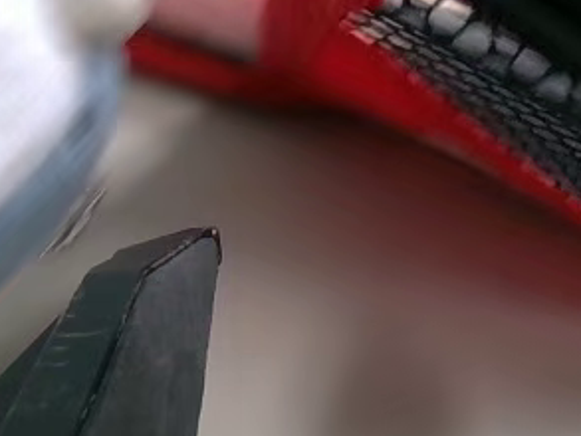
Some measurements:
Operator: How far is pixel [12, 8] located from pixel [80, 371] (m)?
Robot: 0.071 m
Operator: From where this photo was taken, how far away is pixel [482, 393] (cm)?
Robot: 13.6 cm
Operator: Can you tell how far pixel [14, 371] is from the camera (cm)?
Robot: 7.1 cm
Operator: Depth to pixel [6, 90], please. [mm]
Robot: 119 mm
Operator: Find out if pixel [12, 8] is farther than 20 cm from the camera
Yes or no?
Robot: no
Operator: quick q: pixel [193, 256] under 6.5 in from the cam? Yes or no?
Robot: yes
